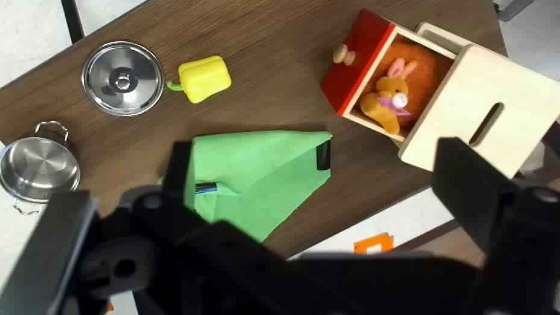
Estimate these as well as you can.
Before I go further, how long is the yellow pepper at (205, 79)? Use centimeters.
7.2 centimeters
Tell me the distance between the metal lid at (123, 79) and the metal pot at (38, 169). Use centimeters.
17.1 centimeters
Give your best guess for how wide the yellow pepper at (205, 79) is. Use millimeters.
49 millimeters
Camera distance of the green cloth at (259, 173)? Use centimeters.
60.9 centimeters
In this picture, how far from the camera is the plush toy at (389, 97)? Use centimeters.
45.3 centimeters
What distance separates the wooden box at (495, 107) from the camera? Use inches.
18.7 inches
